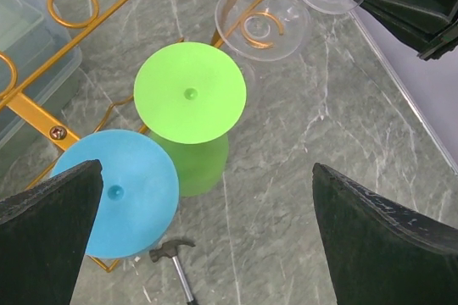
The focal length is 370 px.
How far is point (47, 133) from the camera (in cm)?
22.9
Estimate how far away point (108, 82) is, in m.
0.596
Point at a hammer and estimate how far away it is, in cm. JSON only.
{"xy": [167, 251], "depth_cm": 52.1}
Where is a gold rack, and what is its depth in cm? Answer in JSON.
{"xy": [13, 98], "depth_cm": 23.0}
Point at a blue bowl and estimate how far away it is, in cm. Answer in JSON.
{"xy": [140, 192], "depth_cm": 21.7}
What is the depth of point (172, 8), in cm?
67.4
